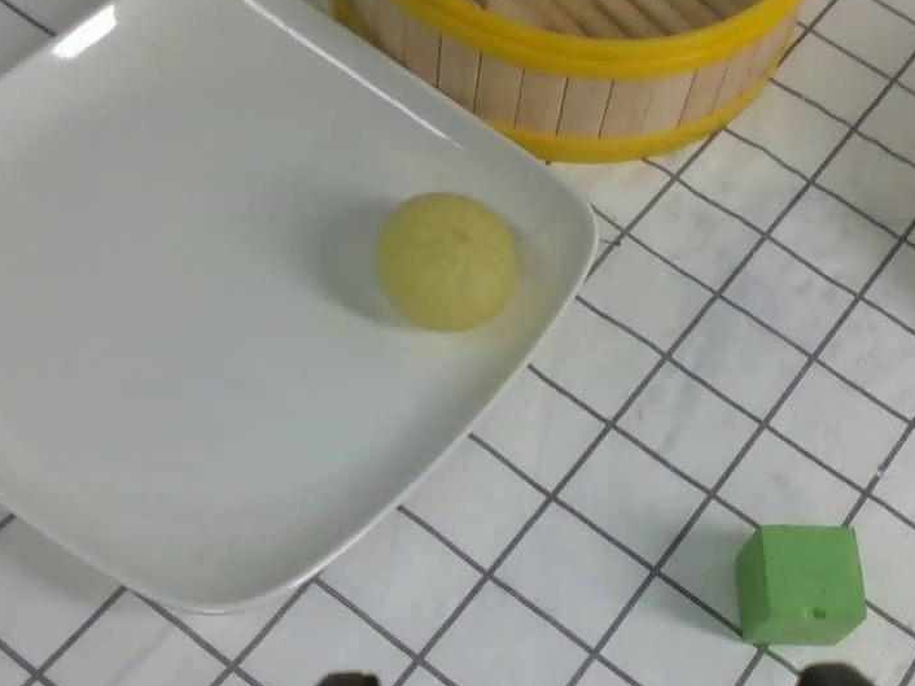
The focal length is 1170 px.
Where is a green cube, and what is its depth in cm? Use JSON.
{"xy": [800, 562], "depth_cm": 40.4}
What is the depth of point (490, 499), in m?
0.439
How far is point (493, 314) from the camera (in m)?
0.453
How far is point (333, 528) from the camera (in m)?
0.416
